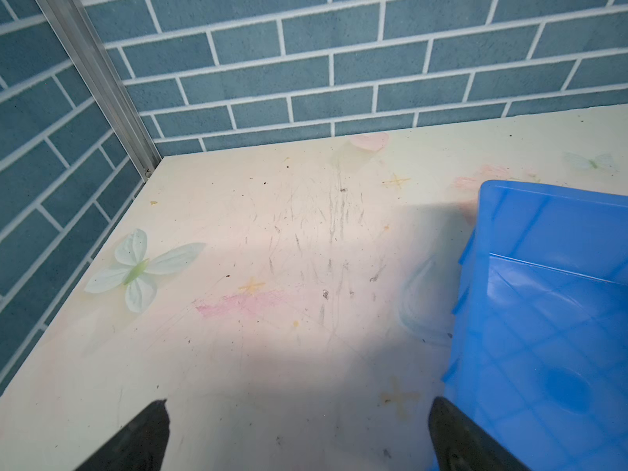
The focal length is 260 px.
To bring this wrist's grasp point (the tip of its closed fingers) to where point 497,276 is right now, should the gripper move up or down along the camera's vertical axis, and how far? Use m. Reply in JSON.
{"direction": "up", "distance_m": 0.025}

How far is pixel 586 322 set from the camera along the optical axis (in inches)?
7.14

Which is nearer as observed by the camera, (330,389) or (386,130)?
(330,389)

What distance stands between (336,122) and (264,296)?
11.75 inches

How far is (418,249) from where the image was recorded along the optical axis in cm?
24.3

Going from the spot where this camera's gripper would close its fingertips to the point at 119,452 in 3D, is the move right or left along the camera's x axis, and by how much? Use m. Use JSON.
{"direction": "left", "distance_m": 0.044}

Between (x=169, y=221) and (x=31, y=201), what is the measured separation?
13.8 centimetres

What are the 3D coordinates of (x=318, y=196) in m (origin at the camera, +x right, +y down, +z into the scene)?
(0.004, -0.041, 0.311)

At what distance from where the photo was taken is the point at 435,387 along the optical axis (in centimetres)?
16.5

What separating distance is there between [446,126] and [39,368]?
50.8 centimetres

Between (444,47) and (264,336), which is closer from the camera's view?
(264,336)

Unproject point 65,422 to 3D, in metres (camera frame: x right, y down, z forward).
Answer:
(-0.175, 0.122, 0.167)

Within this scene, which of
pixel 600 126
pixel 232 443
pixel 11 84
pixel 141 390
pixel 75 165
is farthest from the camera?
pixel 600 126

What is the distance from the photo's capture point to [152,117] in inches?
16.12

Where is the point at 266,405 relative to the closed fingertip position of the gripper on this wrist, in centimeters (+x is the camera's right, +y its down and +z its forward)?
(-2.5, 4.8, 7.4)

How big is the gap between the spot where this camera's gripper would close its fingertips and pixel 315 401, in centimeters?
8.6

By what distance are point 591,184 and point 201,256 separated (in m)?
0.397

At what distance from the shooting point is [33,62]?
28.5 cm

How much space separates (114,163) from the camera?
380mm

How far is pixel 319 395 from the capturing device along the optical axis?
0.547 ft

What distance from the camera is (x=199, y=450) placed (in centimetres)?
15.0

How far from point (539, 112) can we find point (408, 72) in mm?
202

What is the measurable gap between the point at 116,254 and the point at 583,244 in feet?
1.337

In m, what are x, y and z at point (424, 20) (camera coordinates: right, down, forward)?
(0.132, -0.241, 0.341)

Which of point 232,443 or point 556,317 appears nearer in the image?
point 232,443

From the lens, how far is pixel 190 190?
1.147 feet

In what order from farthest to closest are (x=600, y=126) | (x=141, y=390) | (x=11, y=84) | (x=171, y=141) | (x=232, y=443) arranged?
1. (x=171, y=141)
2. (x=600, y=126)
3. (x=11, y=84)
4. (x=141, y=390)
5. (x=232, y=443)
